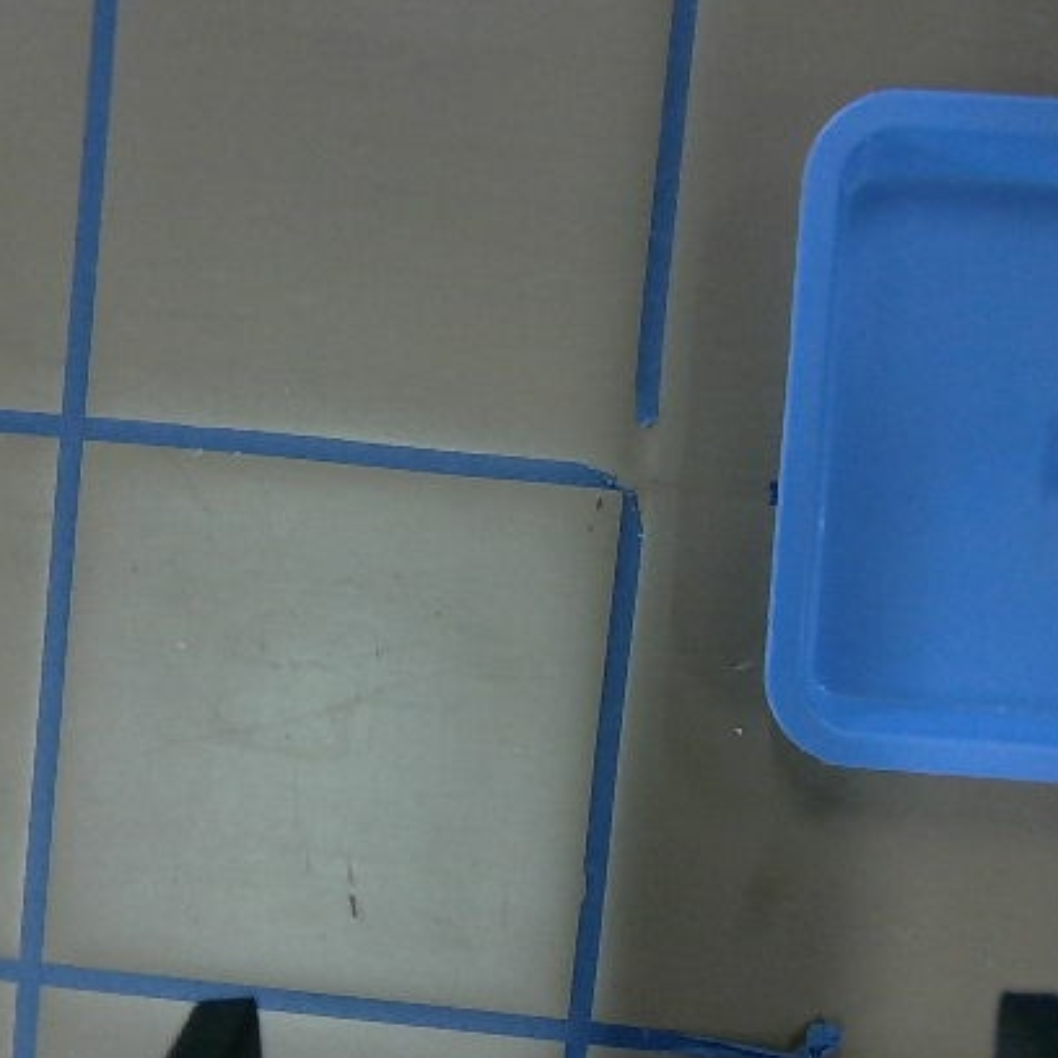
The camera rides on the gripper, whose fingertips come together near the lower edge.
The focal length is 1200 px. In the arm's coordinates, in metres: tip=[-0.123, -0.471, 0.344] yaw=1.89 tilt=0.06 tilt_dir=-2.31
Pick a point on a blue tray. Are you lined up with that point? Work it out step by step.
Blue tray: pixel (1033, 276)
Spot straight below the gripper: (595, 667)
Error right in the picture ≈ 0.182 m
Error up in the picture ≈ 0.161 m
Picture right, in the arm's axes = (cos(yaw), sin(yaw)) = (cos(1.89), sin(1.89)) = (-0.314, 0.949)
Picture up, in the arm's axes = (-sin(yaw), cos(yaw)) = (-0.949, -0.314)
Move = error right × picture right + error up × picture up = 0.182 × (-0.314, 0.949) + 0.161 × (-0.949, -0.314) = (-0.210, 0.122) m
Goal = tip + move = (-0.123, -0.471) + (-0.210, 0.122) = (-0.333, -0.349) m
Length of the move = √((-0.210)² + 0.122²) = 0.243 m
Lined up (within 0.02 m)? 0.243 ≥ 0.02, so no
